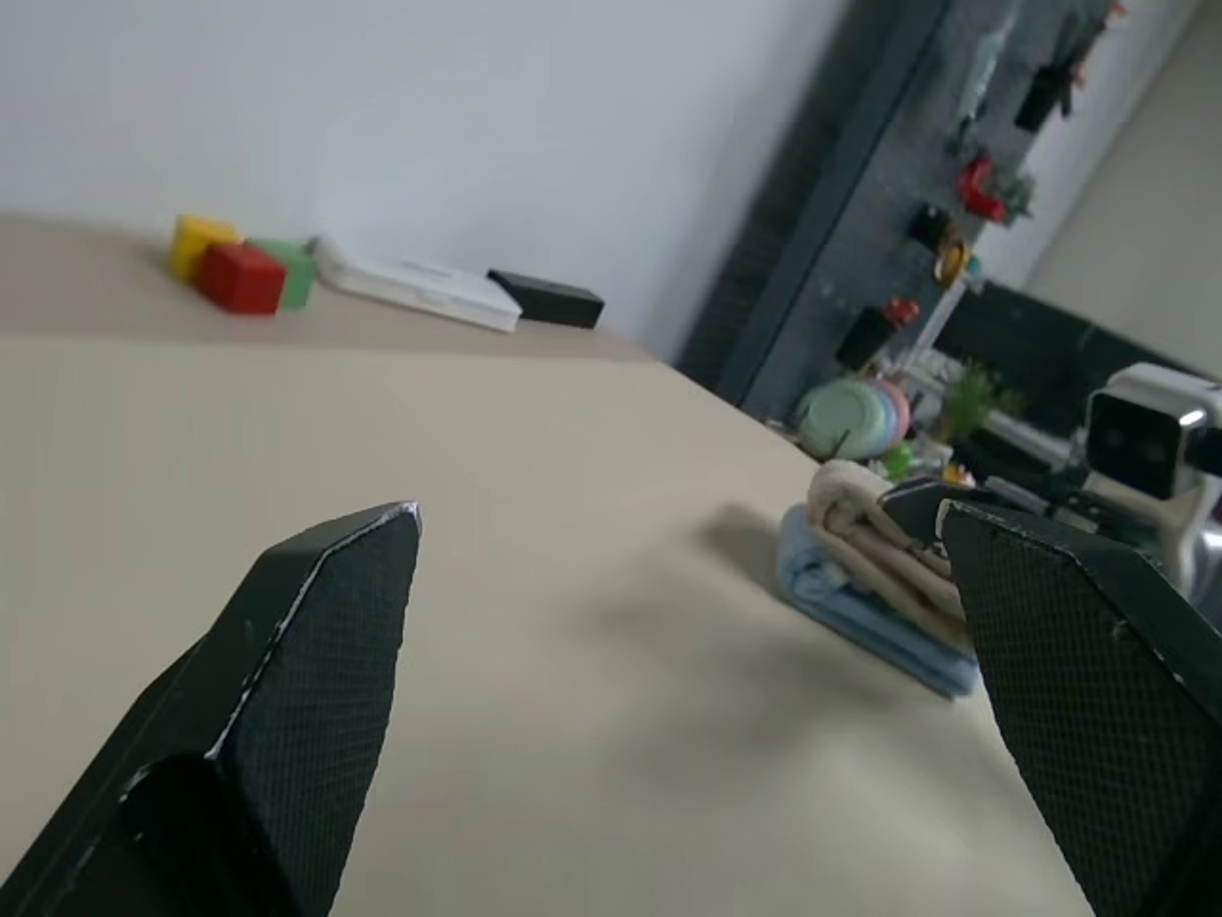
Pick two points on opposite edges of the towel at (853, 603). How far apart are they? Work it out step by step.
Actual size ≈ 14.8 cm
Opposite edges: (779, 538), (958, 697)
Apparent size = √((958 - 779)² + (697 - 538)²) = 239 px
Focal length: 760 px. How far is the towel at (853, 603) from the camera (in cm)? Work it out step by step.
Distance = focal length · actual size / apparent size = 760 · 14.8 / 239 = 47.1 cm
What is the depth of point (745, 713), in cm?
35.5
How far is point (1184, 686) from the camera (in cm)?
6.0
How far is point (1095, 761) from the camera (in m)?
0.070
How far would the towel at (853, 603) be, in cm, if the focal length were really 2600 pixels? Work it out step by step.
Distance = focal length · actual size / apparent size = 2600 · 14.8 / 239 = 161.0 cm
